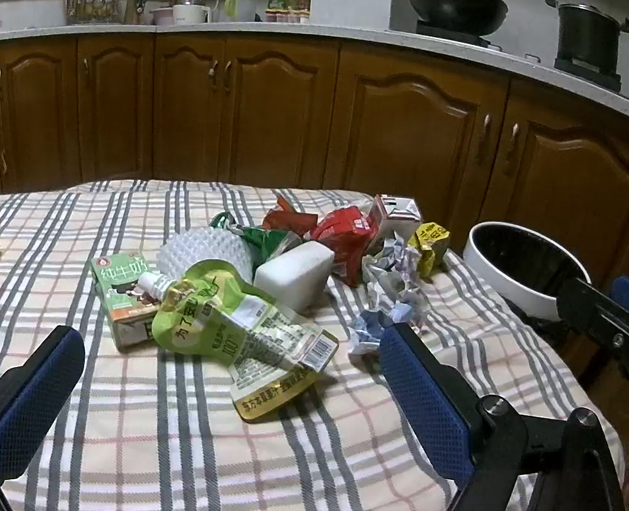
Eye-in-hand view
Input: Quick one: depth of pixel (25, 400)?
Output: Approx. 6.1 cm
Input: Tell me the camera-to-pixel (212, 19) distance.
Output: Approx. 149.0 cm
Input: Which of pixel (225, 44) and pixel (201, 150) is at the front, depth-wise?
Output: Pixel (225, 44)
